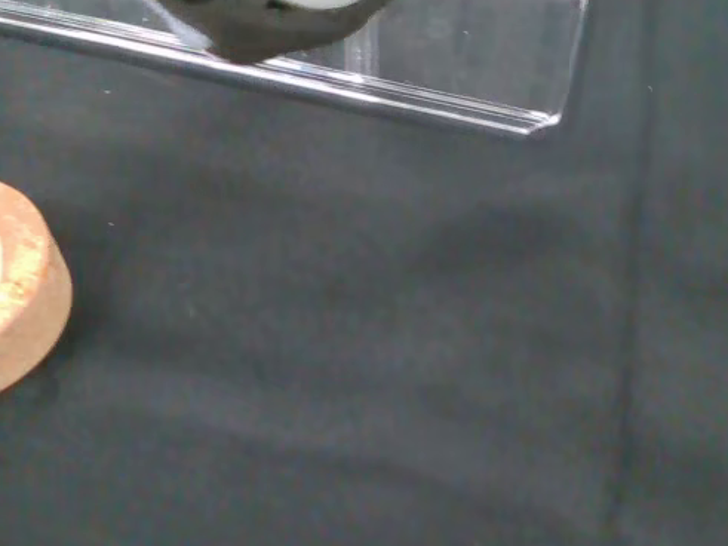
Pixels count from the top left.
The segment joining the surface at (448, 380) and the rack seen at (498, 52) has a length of 16.7 cm.
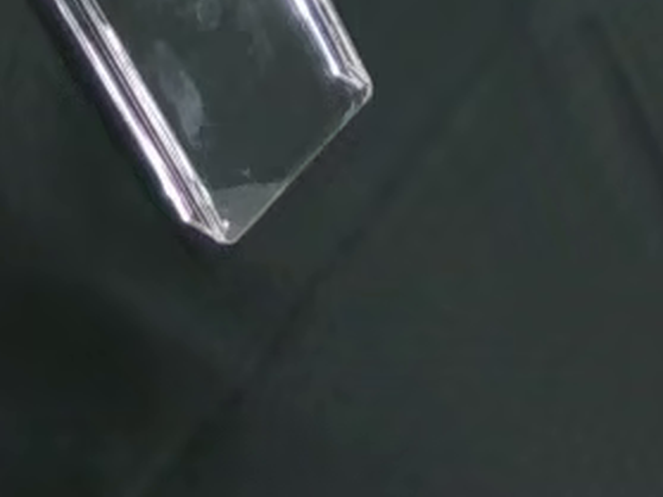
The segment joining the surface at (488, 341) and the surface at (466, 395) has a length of 2.5 cm.
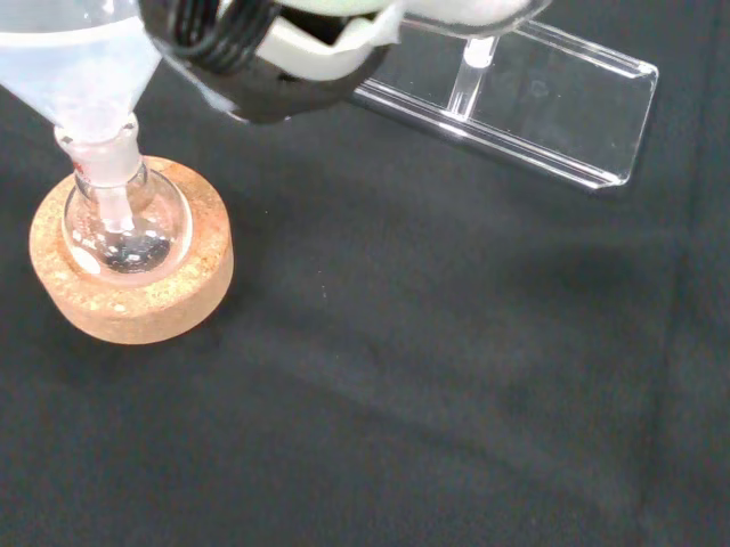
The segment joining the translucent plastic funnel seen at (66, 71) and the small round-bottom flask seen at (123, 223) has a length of 9.4 cm.
